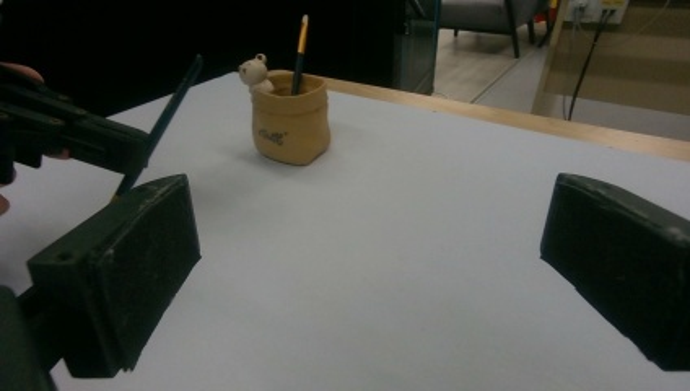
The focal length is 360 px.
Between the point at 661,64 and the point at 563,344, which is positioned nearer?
the point at 563,344

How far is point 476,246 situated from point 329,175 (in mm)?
159

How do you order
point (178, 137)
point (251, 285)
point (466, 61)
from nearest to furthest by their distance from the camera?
point (251, 285), point (178, 137), point (466, 61)

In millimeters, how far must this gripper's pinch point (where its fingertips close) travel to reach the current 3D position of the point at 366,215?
193

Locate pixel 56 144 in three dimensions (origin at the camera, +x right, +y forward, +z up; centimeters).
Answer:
(-17.1, 20.8, 3.0)

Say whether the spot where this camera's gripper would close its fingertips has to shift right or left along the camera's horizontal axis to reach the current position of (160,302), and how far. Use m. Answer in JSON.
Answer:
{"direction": "left", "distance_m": 0.048}

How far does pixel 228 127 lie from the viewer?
46.6 cm

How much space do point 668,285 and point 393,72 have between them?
65.44 inches

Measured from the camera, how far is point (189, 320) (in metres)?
0.228

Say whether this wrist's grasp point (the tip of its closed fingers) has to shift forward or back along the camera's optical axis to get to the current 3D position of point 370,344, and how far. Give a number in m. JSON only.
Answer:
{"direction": "forward", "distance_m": 0.096}

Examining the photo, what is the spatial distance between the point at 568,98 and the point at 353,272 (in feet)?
4.918

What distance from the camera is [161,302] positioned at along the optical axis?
7.6 centimetres

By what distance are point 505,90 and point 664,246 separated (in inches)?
105.35

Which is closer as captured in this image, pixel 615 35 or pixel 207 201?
pixel 207 201

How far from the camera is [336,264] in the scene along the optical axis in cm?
26.0

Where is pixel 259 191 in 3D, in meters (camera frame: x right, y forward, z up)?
(-0.082, 0.343, 0.004)

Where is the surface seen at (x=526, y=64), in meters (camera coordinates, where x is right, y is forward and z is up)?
(1.480, 2.863, 1.065)

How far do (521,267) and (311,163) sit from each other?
0.737ft

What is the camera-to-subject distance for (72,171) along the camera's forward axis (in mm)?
390

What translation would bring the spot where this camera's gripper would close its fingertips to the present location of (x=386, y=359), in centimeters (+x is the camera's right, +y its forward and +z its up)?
(1.5, 8.8, -8.7)

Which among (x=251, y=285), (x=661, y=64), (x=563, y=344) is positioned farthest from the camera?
(x=661, y=64)

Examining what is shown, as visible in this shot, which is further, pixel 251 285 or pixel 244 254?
pixel 244 254

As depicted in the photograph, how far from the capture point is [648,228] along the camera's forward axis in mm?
64

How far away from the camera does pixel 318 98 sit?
346mm

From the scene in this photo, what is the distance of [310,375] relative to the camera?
0.195 metres

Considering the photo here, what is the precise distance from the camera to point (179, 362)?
20.5cm

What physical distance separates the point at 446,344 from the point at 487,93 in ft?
8.201
